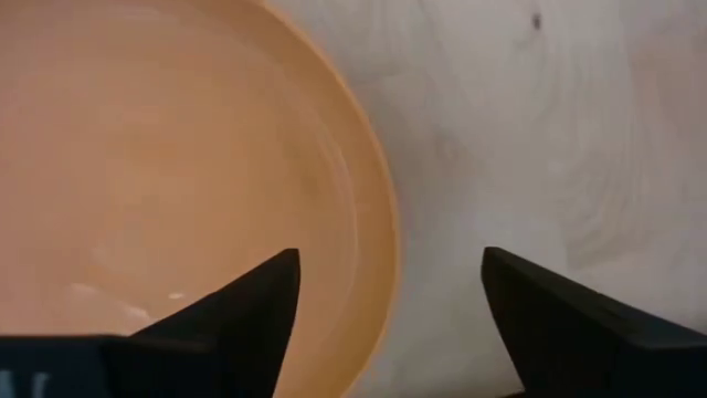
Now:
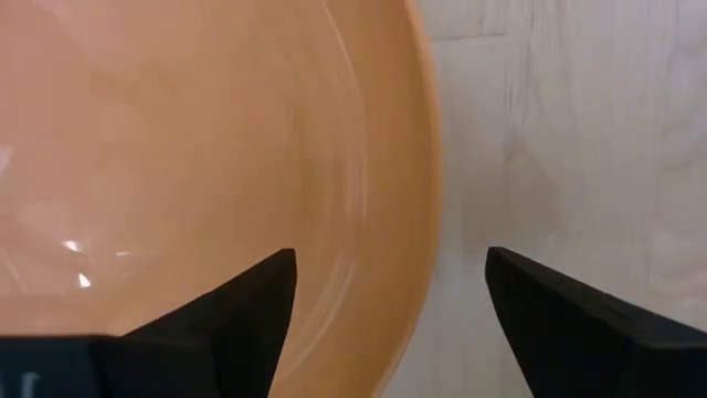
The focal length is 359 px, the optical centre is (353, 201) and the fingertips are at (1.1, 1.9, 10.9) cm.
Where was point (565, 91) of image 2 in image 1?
[460, 95]
